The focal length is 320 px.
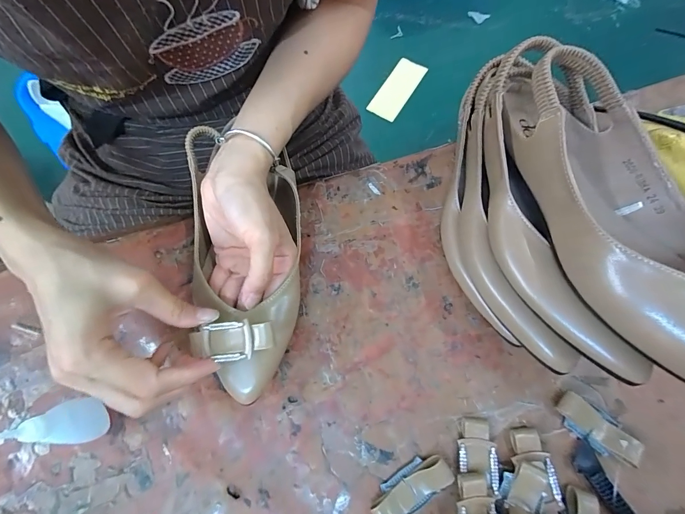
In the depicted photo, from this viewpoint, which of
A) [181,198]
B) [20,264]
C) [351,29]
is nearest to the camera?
[20,264]

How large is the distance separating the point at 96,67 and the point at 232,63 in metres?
0.103

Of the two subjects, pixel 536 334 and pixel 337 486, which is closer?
pixel 536 334

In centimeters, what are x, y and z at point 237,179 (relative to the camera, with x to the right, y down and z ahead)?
(-7.6, -5.6, 23.4)

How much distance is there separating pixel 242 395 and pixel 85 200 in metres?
0.326

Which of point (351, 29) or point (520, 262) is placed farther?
point (351, 29)

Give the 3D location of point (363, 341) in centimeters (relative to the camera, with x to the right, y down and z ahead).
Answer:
(1.8, 7.4, 28.2)

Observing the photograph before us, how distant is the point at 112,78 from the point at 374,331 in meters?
0.275

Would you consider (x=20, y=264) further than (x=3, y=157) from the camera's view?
No

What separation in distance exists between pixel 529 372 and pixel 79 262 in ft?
1.114

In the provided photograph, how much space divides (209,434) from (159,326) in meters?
0.103

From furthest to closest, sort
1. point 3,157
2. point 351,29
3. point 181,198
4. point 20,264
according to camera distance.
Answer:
point 181,198 → point 351,29 → point 3,157 → point 20,264

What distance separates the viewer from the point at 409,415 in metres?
0.264

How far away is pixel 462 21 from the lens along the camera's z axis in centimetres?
149.5

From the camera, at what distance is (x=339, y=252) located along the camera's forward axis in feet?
1.004

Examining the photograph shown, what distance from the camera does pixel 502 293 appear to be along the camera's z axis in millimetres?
236

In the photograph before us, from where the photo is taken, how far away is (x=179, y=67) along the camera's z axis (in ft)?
0.853

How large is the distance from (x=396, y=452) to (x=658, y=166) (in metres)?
0.271

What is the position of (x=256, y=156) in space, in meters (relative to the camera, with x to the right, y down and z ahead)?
(-0.066, -0.077, 0.247)

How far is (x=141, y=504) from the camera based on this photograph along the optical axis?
25.1 cm

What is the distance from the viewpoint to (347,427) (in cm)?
26.2

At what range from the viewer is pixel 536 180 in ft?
0.718

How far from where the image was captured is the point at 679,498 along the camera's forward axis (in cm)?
24.2
